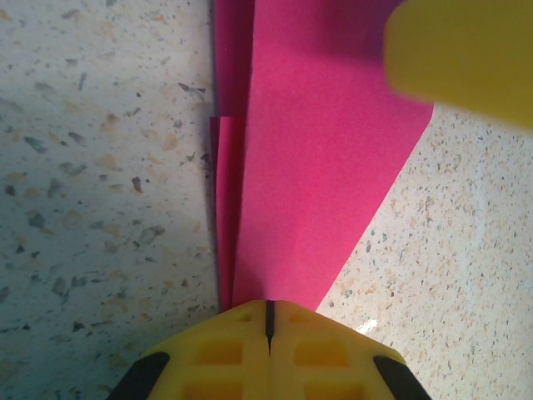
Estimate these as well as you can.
Only counting the approach direction, the paper at (316, 167) is forward of the fingertip plane by 2.7cm.
Horizontally, the paper at (316, 167) is offset from the gripper to the right.
In the gripper's camera frame, the direction toward the paper at (316, 167) is up.
